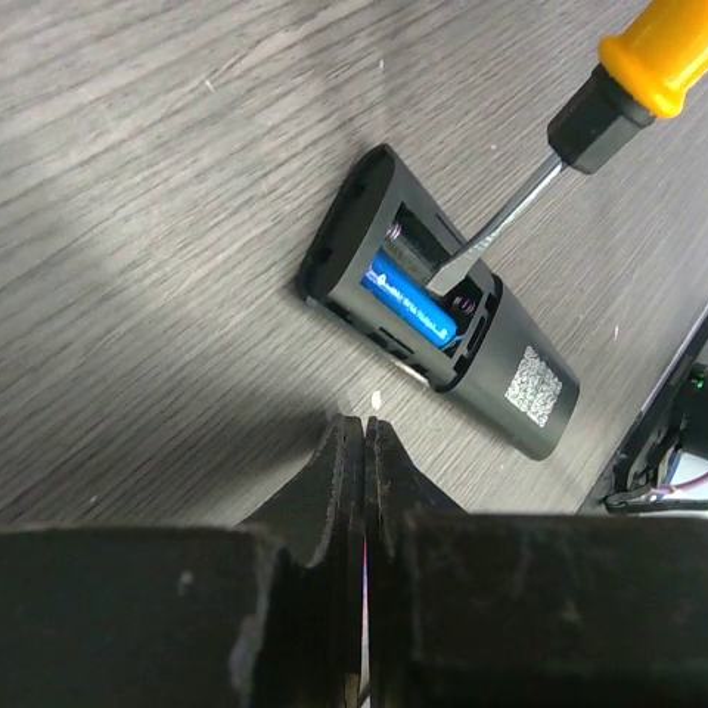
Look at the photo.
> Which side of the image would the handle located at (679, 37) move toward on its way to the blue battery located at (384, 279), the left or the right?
Left.
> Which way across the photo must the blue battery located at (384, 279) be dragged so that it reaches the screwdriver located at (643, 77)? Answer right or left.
Right.
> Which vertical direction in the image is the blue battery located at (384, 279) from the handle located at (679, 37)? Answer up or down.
Down.
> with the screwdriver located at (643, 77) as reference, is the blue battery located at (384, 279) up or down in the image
Down.
